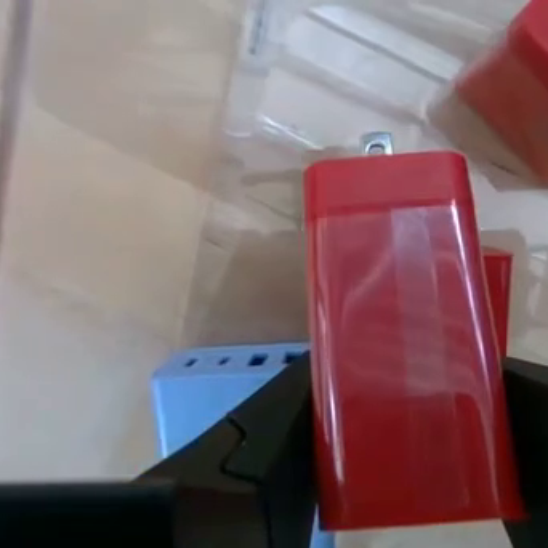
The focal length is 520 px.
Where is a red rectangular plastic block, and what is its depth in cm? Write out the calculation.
Location: (411, 419)
Edges: (398, 155), (421, 523)
Apparent span = sqrt((421 - 398)**2 + (523 - 155)**2) = 369 px
True span ~ 5.6 cm
Distance = focal length * true span / apparent span = 520 * 5.6 / 369 = 7.9 cm
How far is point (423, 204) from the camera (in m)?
0.082
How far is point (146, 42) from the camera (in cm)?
14.8
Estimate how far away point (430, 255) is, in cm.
8.1
